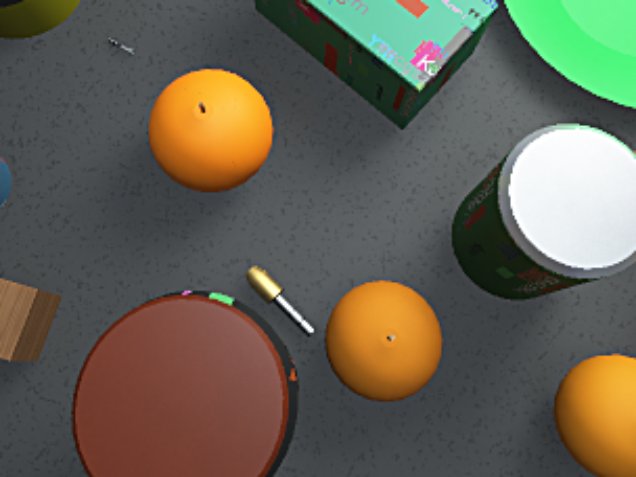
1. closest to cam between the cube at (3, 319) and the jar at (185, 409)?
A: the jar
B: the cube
A
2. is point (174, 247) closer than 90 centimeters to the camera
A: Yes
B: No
A
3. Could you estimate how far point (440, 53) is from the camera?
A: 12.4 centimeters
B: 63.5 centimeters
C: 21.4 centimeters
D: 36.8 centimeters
D
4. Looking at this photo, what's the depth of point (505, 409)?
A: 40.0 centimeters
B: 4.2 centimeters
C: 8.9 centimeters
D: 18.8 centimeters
A
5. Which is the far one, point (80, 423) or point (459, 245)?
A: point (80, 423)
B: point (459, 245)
B
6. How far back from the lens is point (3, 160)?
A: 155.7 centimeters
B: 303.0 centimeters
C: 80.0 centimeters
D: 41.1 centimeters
D
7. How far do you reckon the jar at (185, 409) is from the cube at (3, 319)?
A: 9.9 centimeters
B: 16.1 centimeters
B
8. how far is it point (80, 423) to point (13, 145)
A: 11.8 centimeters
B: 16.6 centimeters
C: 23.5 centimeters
C
